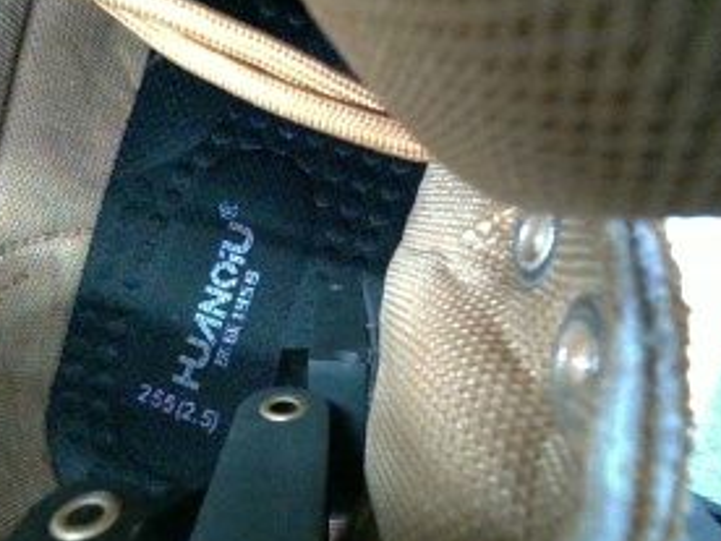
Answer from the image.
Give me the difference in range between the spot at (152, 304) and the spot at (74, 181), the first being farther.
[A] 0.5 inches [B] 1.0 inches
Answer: [B] 1.0 inches
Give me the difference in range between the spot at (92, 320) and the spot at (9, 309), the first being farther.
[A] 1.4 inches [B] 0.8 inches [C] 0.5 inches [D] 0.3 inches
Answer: [A] 1.4 inches
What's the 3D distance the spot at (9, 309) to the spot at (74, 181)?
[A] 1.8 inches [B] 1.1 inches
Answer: [B] 1.1 inches
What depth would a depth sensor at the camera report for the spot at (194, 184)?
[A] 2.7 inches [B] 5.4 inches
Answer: [B] 5.4 inches
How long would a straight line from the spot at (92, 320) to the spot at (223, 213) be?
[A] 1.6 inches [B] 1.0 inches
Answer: [A] 1.6 inches
